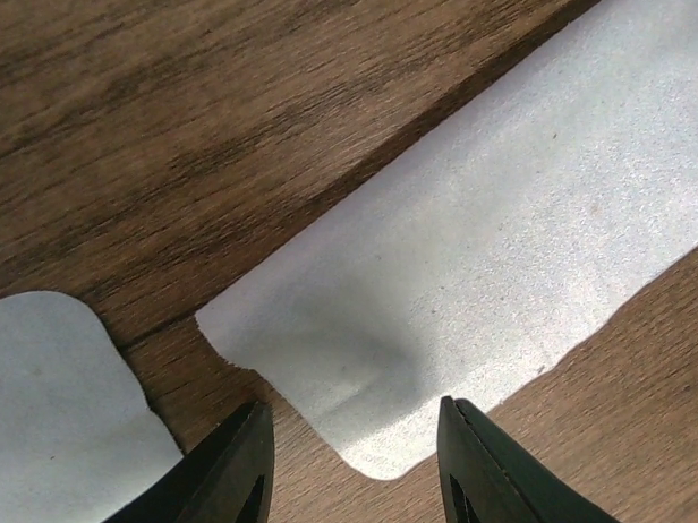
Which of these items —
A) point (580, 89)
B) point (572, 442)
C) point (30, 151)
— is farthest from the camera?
point (572, 442)

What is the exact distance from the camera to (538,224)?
99 millimetres

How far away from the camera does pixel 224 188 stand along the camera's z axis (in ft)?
0.260

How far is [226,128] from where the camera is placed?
0.076m

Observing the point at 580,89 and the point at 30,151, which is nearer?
the point at 30,151

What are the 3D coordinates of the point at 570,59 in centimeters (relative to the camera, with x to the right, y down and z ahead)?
(4.4, -4.0, 8.8)

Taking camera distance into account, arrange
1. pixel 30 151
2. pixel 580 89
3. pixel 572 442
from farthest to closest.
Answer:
pixel 572 442 > pixel 580 89 > pixel 30 151

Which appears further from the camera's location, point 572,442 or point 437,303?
point 572,442

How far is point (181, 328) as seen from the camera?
0.085 m

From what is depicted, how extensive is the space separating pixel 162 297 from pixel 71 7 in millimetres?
48

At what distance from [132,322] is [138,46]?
0.047m

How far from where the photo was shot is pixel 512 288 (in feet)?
0.338

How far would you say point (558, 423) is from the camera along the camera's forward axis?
0.406 ft

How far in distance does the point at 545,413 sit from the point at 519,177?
0.225ft

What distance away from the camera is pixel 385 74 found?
80 mm

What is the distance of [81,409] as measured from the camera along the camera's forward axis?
85 millimetres

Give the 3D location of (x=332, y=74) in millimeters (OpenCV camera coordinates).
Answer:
(-3, -33, 78)

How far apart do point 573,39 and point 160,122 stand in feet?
0.262

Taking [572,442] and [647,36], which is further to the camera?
[572,442]

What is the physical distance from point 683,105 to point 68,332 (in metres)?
0.137

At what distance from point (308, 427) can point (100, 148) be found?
7.1 cm

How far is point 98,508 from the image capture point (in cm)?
9.3

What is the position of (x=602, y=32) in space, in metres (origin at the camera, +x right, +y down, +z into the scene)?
(0.050, -0.046, 0.087)
